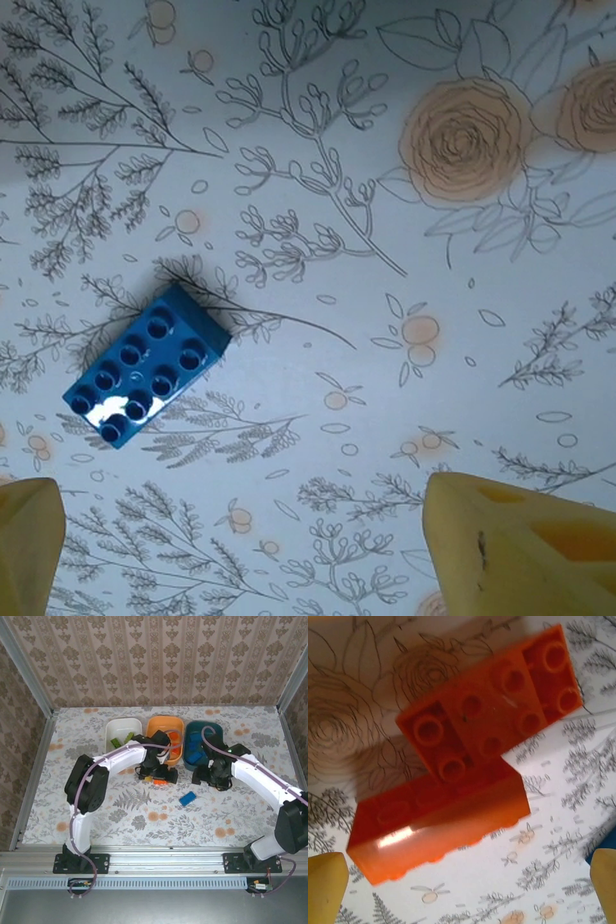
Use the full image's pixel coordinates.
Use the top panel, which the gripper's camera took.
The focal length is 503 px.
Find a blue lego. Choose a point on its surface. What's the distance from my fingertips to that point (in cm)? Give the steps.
Where the fingertips would meet: at (243, 498), depth ≈ 9.3 cm
Blue lego: at (148, 366), depth ≈ 18.6 cm
Forward = object depth − fingertip depth = 18.6 − 9.3 = 9.3 cm
Right of the fingertips ≈ -3.4 cm
Down from the fingertips ≈ -1.4 cm
Distance = √(forward² + right² + down²) = √(9.3² + (-3.4)² + (-1.4)²) = 10.0 cm
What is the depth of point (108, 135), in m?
0.18
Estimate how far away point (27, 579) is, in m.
0.08
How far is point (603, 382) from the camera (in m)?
0.17
